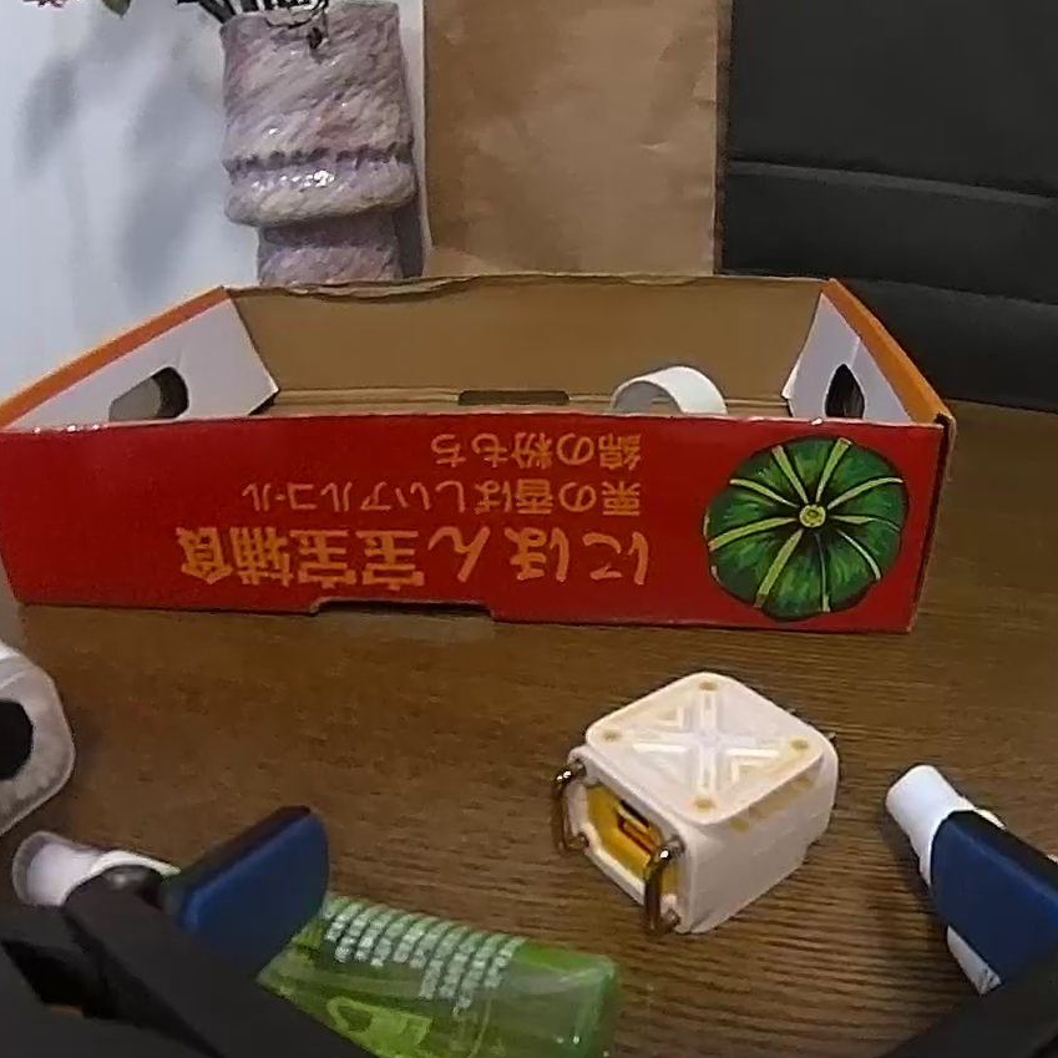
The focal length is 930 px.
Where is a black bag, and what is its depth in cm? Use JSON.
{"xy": [948, 111], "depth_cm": 44.1}
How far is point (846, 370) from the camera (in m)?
0.38
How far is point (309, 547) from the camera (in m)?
0.28
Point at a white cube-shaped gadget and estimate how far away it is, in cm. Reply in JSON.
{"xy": [699, 821], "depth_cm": 16.9}
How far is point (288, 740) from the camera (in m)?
0.24
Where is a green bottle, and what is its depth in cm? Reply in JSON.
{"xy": [444, 983], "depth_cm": 13.9}
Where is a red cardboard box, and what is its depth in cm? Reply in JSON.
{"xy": [456, 522], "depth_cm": 27.1}
